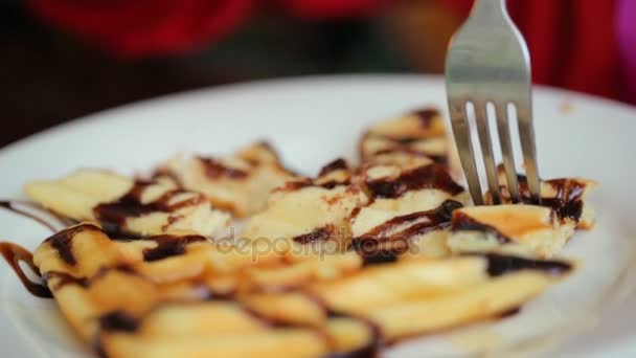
**Estimate the camera's range to the silver fork prong at (486, 150).
(A) 13.1 in
(B) 21.3 in**
A

**Please tell me the depth of point (493, 261) as seen from the camera.
(A) 46.5 in
(B) 93.0 in
(C) 23.3 in
(D) 11.7 in**
D

**distance from camera to the fork tine at (464, 148)?
(A) 13.2 in
(B) 19.5 in
(C) 28.8 in**
A

**How far from the camera would you say point (68, 241) is?
(A) 118.8 in
(B) 56.4 in
(C) 12.7 in
(D) 26.8 in**
C

**camera to point (576, 207) distance pls
(A) 23.9 in
(B) 44.1 in
(C) 81.1 in
(D) 13.0 in**
D

**I want to know how far point (505, 227) is from the camera.
(A) 12.1 in
(B) 6.5 in**
A

